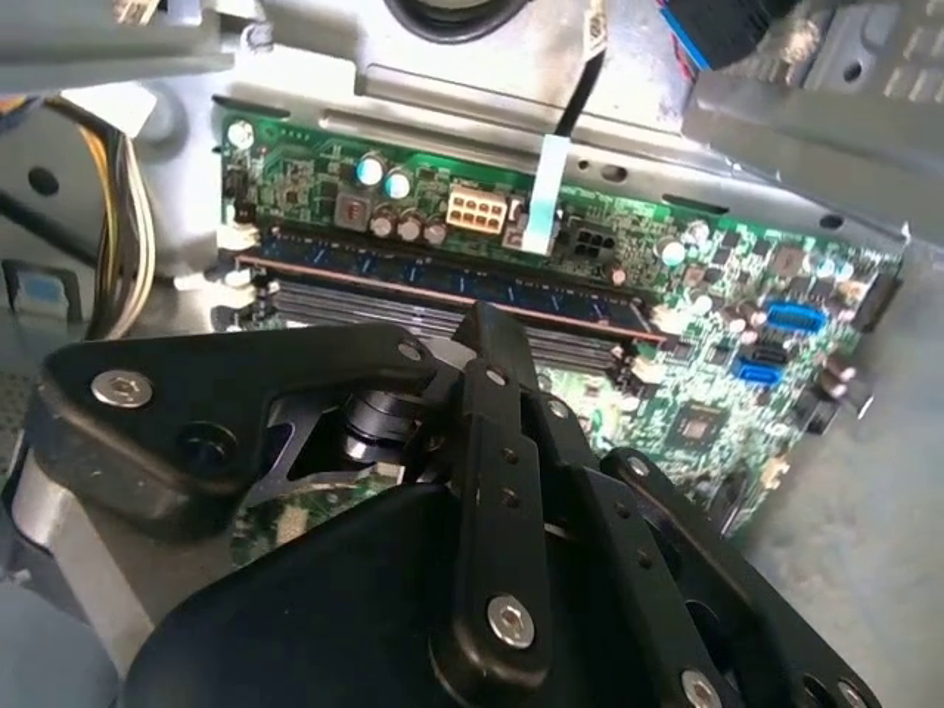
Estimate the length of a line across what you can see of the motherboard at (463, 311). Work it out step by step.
Real size ≈ 23.7 cm
Edge pixels: (234, 259), (867, 404)
Size in pixels = √((867 - 234)² + (404 - 259)²) = 649 px
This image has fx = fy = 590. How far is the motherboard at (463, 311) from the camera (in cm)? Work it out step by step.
Distance = focal length · real size / size in pixels = 590 · 23.7 / 649 = 21.5 cm
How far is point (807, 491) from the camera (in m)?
0.25
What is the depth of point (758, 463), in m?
0.26
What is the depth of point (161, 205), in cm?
20.9
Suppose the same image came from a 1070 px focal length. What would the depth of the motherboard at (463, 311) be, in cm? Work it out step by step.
Distance = focal length · real size / size in pixels = 1070 · 23.7 / 649 = 39.1 cm
